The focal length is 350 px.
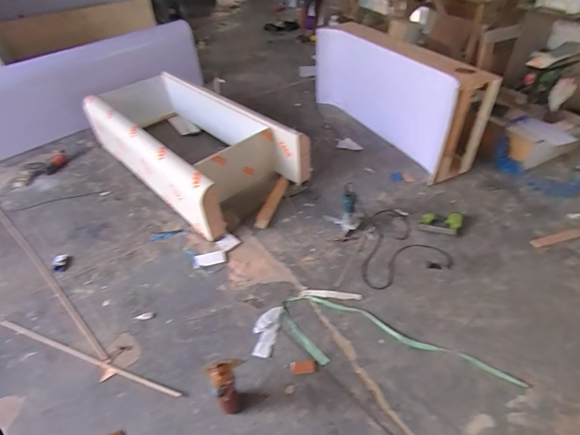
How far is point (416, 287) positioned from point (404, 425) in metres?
0.640

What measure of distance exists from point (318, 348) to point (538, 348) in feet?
3.032

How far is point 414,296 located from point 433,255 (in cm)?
30.9

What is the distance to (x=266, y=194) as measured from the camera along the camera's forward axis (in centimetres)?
237.3

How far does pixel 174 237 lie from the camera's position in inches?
82.27

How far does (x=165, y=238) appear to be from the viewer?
2.099 meters

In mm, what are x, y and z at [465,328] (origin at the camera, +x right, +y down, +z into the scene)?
(773, 490, 1564)

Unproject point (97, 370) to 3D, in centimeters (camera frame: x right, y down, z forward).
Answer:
(-83.9, 66.5, 154.3)

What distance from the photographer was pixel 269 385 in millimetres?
1465

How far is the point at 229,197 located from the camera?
225.1 centimetres

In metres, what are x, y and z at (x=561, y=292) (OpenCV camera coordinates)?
(1.307, 0.360, 1.706)

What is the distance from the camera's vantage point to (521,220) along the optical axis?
6.736 feet

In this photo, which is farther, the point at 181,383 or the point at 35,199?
the point at 35,199

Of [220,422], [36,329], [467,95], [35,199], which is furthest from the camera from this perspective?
[35,199]

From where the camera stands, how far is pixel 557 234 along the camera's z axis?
1.965 m

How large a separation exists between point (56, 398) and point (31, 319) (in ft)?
1.509

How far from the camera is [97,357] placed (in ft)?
5.184

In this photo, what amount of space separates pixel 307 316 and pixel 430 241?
2.755ft

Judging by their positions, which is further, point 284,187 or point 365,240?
point 284,187

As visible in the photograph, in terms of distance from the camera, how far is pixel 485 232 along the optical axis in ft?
6.593

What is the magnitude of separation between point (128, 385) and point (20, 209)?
153.9cm

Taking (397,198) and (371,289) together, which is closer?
(371,289)

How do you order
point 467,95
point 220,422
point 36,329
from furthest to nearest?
point 467,95 → point 36,329 → point 220,422
